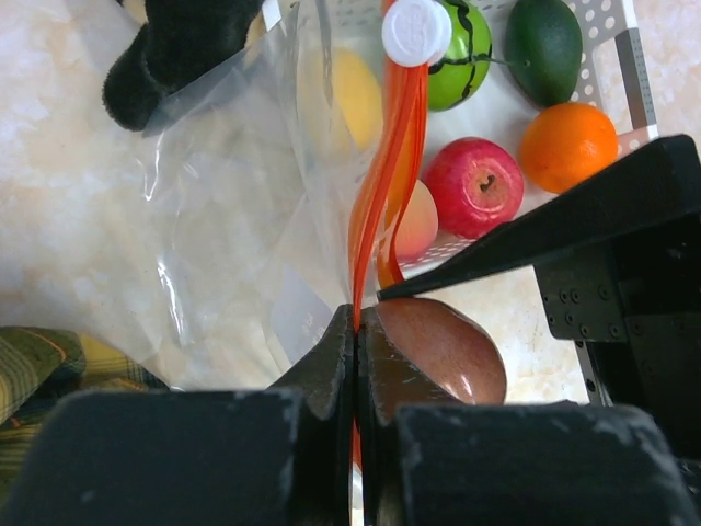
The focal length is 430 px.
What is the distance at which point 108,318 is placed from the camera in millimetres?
314

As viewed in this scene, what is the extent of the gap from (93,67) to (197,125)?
0.084 metres

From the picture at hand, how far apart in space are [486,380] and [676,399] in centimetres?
6.0

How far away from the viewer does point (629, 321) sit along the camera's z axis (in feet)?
0.502

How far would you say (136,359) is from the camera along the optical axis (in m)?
0.319

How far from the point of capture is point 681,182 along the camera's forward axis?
4.43 inches

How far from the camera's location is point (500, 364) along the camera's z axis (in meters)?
0.169

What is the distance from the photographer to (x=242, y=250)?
340mm

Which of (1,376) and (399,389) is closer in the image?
(399,389)

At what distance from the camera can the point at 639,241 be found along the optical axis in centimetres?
15.5

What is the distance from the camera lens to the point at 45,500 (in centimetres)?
2.9

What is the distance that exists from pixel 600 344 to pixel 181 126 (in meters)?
0.306

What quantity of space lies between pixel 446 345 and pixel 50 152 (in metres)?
0.310

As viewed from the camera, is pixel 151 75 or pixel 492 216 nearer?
pixel 151 75

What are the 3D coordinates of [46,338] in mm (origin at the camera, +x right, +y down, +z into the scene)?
(-172, 41, 236)

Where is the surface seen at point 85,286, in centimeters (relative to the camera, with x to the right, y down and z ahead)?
(-19.7, 1.7, 30.9)

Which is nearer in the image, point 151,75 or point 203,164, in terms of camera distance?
point 151,75

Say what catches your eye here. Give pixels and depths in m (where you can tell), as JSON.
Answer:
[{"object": "brown fruit", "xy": [438, 345], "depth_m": 0.159}, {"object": "white slider", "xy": [416, 31], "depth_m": 0.107}, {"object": "zipper", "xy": [378, 208]}, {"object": "basket", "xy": [608, 33], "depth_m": 0.356}, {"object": "clear bag", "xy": [230, 252]}, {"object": "yellow fruit", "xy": [351, 99]}]
